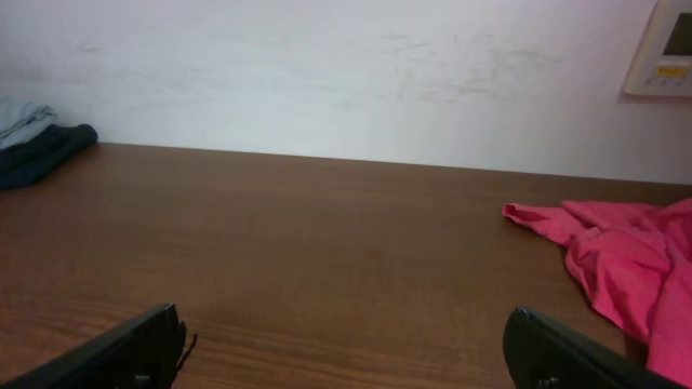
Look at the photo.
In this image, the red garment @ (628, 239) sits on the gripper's right.
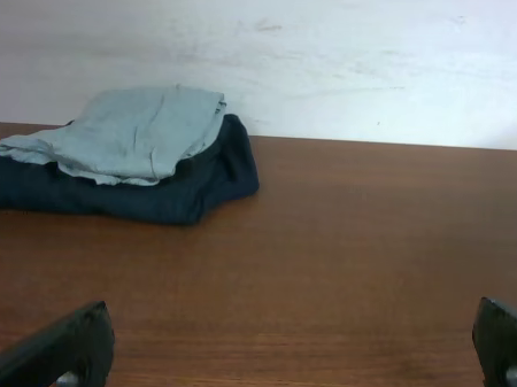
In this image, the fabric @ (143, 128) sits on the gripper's left.
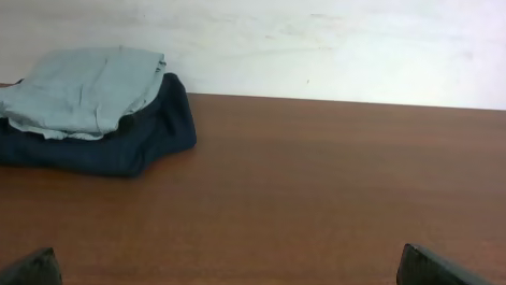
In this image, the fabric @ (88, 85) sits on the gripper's left.
